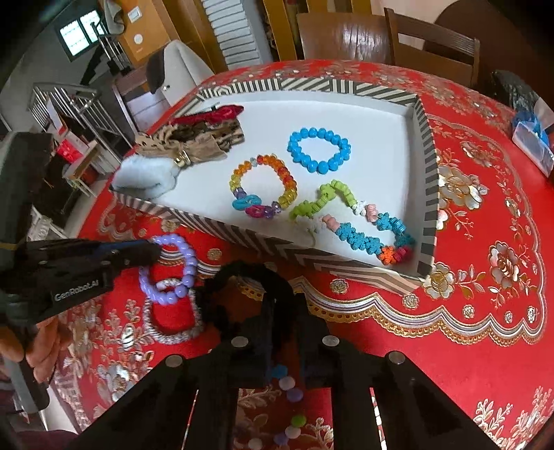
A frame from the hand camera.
Checking: how far is point (272, 208) from my camera right now? Report lengths in inches. Tell me briefly.
The camera is 6.1 inches from point (272, 208).
How far does the camera sit from point (388, 278)? Report lengths in inches. Tell me briefly.
3.9 inches from the camera.
I need to know if point (356, 159) is closer than 14 inches to the camera. Write 1 for yes and 0 for no.
1
Can you estimate how far point (136, 374) is from point (413, 253)? Report lengths in inches. Tell me briefly.
Roughly 9.2 inches in a straight line.
Which one is closer up, point (310, 363) or point (413, 253)? Tell me briefly.
Point (310, 363), I think.
Quick sanity check: point (136, 374) more than 3 inches out from the camera? Write 1 for yes and 0 for no.
1
